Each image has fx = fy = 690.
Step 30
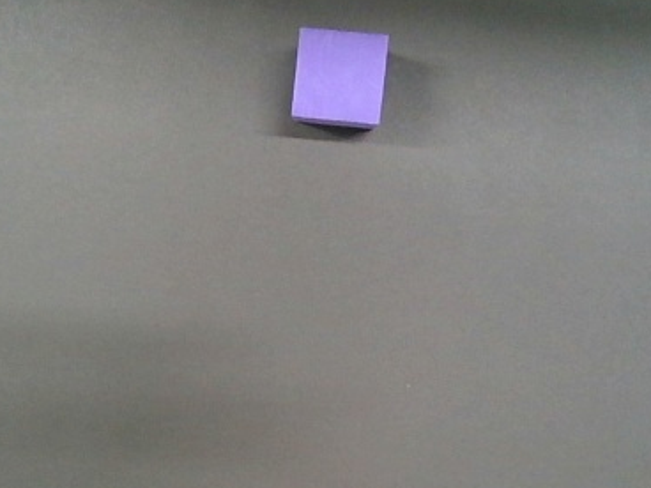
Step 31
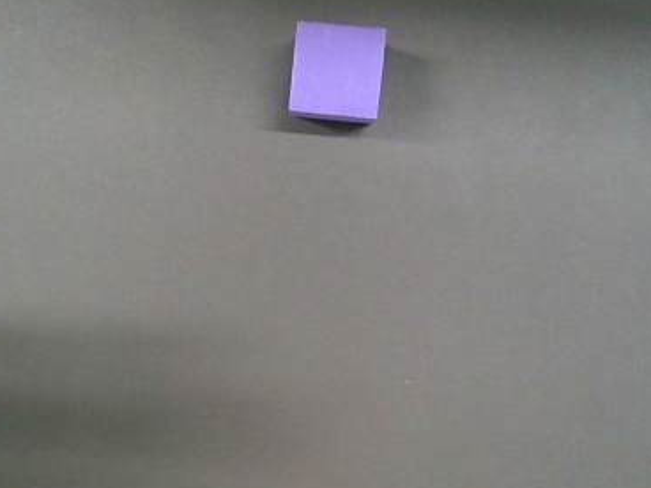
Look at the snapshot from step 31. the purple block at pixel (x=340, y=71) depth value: 463 mm.
